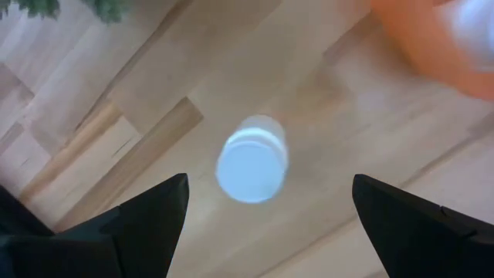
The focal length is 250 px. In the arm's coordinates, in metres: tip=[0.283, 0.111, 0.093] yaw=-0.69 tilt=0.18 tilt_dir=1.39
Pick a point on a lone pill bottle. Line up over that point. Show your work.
Lone pill bottle: pixel (252, 157)
Spot straight below the gripper: (272, 170)
Gap right in the image ≈ -0.011 m
Gap up in the image ≈ 0.007 m
Image right, in the arm's axes = (cos(yaw), sin(yaw)) = (cos(-0.69), sin(-0.69)) = (0.771, -0.637)
Image up, in the arm's axes = (-sin(yaw), cos(yaw)) = (0.637, 0.771)
Move = gap right × image right + gap up × image up = -0.011 × (0.771, -0.637) + 0.007 × (0.637, 0.771) = (-0.004, 0.012) m
Target = tip + move = (0.283, 0.111) + (-0.004, 0.012) = (0.279, 0.123) m
Length of the move = √((-0.004)² + 0.012²) = 0.013 m
Already lined up (within 0.02 m)? 0.013 < 0.02, so yes
